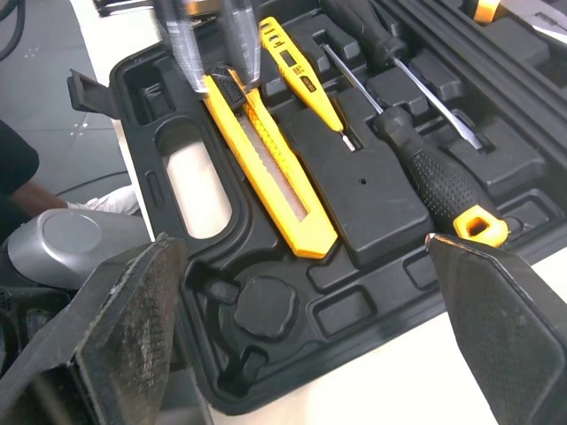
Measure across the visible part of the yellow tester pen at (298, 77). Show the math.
Physical size ≈ 1.7 cm
Opposite edges: (289, 85), (312, 68)
Size in the image = sqrt((312 - 289)^2 + (85 - 68)^2) = 29 px
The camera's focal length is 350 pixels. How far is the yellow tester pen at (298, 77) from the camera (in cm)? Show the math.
Depth = focal length * physical size / size in the image = 350 * 1.7 / 29 = 20.5 cm
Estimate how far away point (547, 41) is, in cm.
18.3
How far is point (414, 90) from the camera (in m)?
0.189
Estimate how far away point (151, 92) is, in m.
0.241
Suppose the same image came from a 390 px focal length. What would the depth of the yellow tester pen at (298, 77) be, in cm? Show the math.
Depth = focal length * physical size / size in the image = 390 * 1.7 / 29 = 22.9 cm
